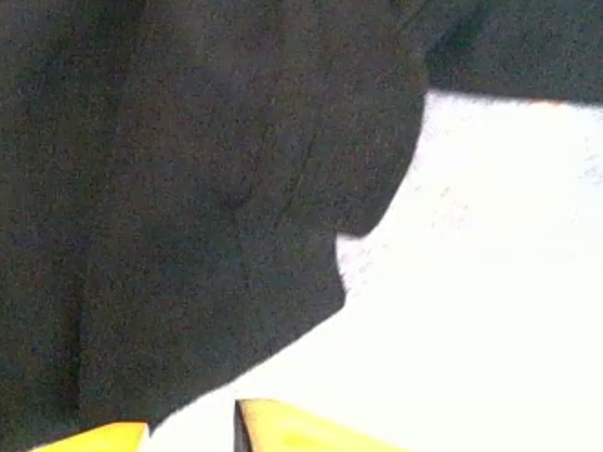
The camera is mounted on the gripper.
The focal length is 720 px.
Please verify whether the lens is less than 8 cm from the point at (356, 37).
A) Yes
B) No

B) No

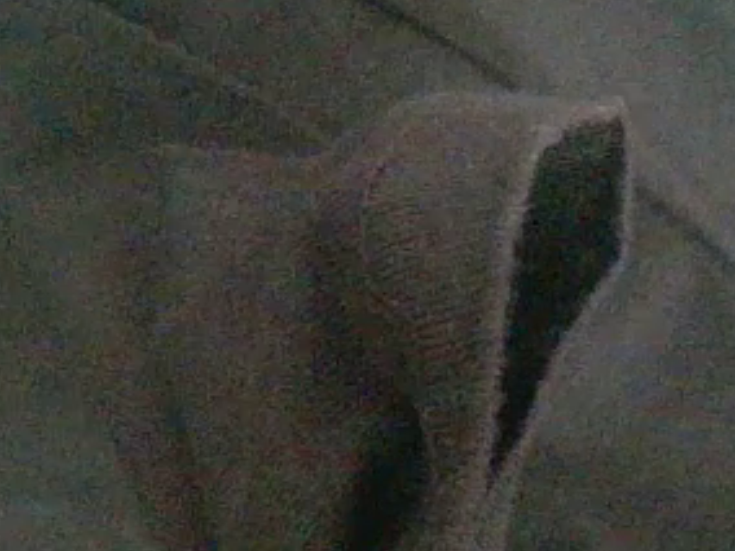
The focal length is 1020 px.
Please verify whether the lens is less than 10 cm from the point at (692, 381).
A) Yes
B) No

B) No

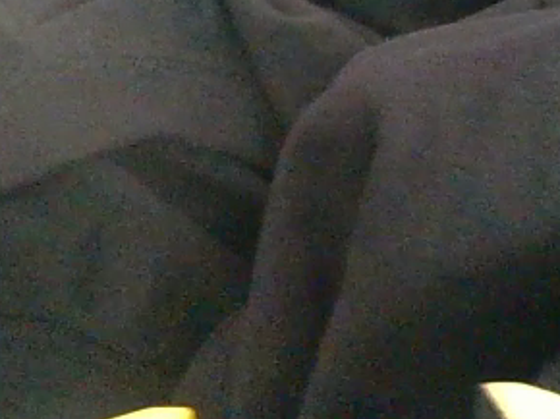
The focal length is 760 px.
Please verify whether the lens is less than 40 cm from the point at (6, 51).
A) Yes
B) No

A) Yes

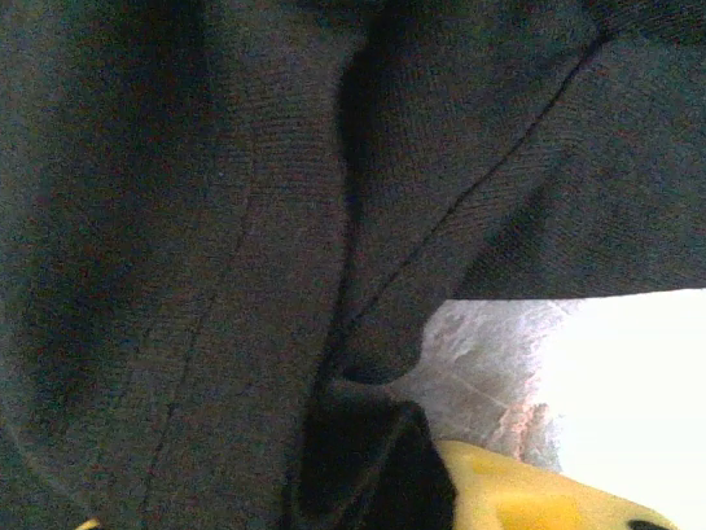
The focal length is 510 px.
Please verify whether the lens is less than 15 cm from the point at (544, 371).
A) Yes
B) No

A) Yes

